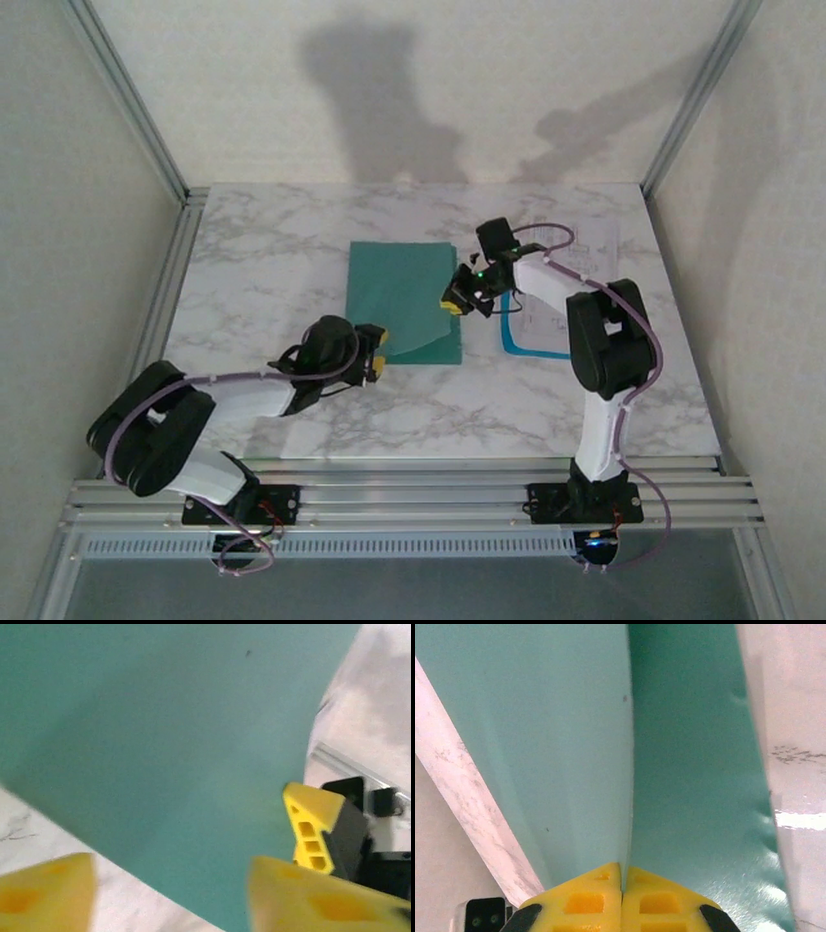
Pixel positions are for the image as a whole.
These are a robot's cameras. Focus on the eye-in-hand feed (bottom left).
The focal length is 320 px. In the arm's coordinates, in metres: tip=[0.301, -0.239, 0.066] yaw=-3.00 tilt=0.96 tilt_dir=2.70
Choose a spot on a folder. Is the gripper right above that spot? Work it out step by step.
Folder: at (138, 697)
Spot straight below the gripper: (58, 771)
Offset right in the picture ≈ 0.039 m
Offset up in the picture ≈ 0.008 m
Picture right, in the arm's axes = (cos(yaw), sin(yaw)) = (cos(-3.00), sin(-3.00)) = (-0.990, -0.141)
Picture up, in the arm's axes = (-sin(yaw), cos(yaw)) = (0.141, -0.990)
Move = offset right × picture right + offset up × picture up = 0.039 × (-0.990, -0.141) + 0.008 × (0.141, -0.990) = (-0.037, -0.013) m
Goal = tip + move = (0.301, -0.239) + (-0.037, -0.013) = (0.264, -0.252) m
Distance to move = √((-0.037)² + (-0.013)²) = 0.039 m
Lined up (within 0.02 m)? 0.039 ≥ 0.02, so no
